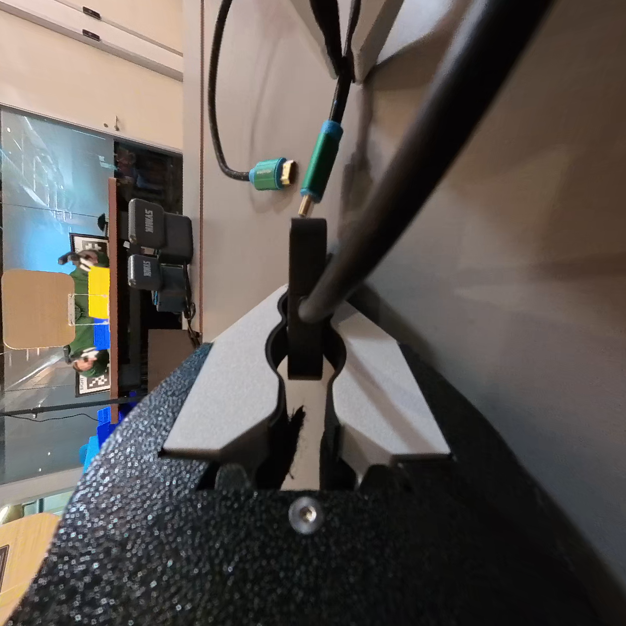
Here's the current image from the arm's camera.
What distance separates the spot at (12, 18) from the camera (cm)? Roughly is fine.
277 cm

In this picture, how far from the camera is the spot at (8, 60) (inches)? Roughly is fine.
108 in

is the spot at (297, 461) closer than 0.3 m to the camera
Yes

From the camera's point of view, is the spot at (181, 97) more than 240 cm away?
Yes

